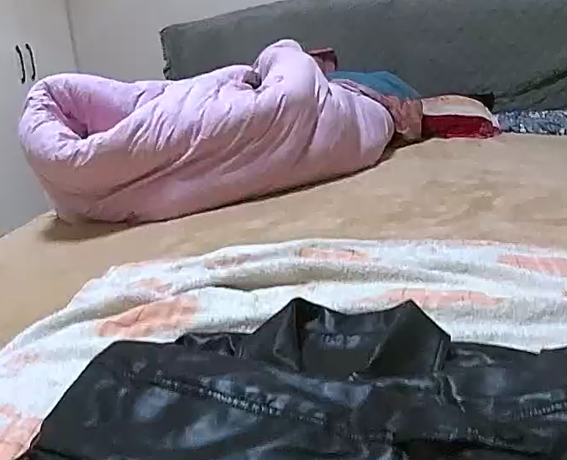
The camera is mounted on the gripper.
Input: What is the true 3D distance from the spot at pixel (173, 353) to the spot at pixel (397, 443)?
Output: 23.0 centimeters
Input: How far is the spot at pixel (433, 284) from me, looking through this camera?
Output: 59.8 centimeters
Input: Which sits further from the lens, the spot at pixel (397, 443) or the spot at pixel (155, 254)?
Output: the spot at pixel (155, 254)
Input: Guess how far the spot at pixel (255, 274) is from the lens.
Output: 67.1 centimeters
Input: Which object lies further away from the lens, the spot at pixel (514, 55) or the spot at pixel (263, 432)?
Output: the spot at pixel (514, 55)
